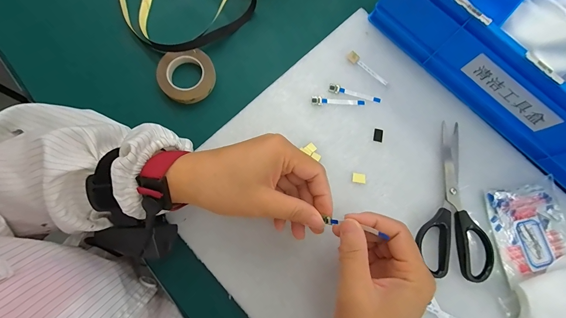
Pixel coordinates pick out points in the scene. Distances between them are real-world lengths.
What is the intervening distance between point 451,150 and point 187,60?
313mm

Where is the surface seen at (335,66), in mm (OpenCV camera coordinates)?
(61, -107, 324)

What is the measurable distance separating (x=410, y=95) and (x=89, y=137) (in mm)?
326

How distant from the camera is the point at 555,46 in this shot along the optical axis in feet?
0.94

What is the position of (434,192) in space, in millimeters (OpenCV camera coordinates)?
(161, 35, 299)

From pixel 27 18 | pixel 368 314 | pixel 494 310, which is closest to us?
pixel 368 314

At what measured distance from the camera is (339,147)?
307 millimetres

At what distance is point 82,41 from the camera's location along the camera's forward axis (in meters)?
0.51

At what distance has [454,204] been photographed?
295 mm

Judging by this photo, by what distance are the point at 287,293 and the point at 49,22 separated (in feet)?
1.85

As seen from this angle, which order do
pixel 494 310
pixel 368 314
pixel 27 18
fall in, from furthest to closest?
pixel 27 18
pixel 494 310
pixel 368 314

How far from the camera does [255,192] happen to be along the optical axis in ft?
0.73

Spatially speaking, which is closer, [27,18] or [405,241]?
[405,241]

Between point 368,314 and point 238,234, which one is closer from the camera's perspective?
point 368,314

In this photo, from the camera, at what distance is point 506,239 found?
293 mm

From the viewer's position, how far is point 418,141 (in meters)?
0.31

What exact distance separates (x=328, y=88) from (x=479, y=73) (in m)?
0.16

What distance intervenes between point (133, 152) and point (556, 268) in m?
0.41

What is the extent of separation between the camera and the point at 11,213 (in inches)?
9.57

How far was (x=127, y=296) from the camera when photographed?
243mm

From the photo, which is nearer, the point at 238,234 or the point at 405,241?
the point at 405,241

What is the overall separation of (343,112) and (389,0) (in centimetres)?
13.2

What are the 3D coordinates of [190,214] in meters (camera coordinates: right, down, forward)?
(-0.095, 0.057, 0.290)
